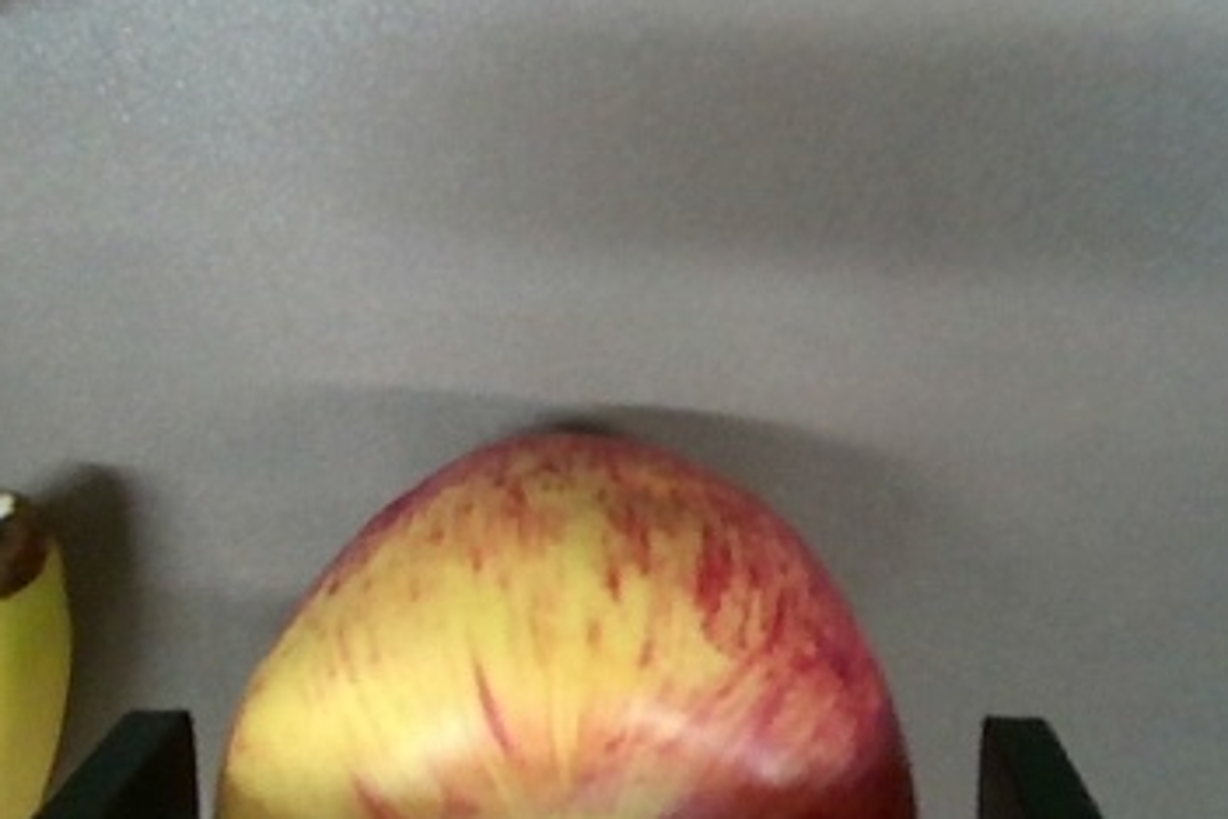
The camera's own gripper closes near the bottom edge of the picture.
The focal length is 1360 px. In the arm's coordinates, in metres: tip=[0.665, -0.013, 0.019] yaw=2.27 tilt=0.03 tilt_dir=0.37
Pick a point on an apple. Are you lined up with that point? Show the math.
Apple: pixel (561, 789)
Where the gripper would land: (587, 793)
Error right in the image ~ 0.002 m
Error up in the image ~ 0.022 m
Image right, in the arm's axes = (cos(yaw), sin(yaw)) = (cos(2.27), sin(2.27)) = (-0.644, 0.765)
Image up, in the arm's axes = (-sin(yaw), cos(yaw)) = (-0.765, -0.644)
Move = error right * image right + error up * image up = 0.002 * (-0.644, 0.765) + 0.022 * (-0.765, -0.644) = (-0.018, -0.013) m
Goal = tip + move = (0.665, -0.013) + (-0.018, -0.013) = (0.647, -0.026) m
Distance to move = sqrt((-0.018)**2 + (-0.013)**2) = 0.022 m
Lined up (within 0.02 m)? 0.022 >= 0.02, so no
